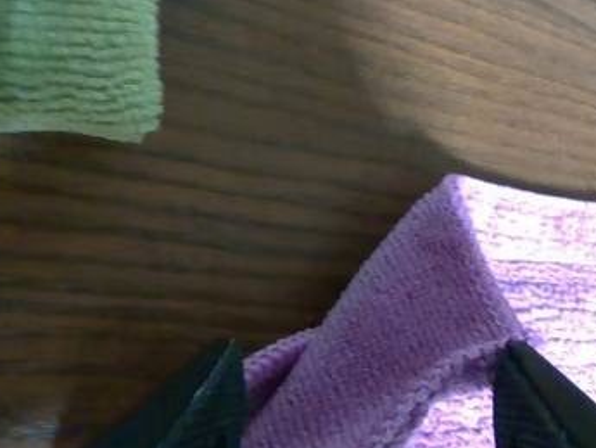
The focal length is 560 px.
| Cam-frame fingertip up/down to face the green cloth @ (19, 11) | up |
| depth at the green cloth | 7.8 centimeters |
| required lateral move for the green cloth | left |
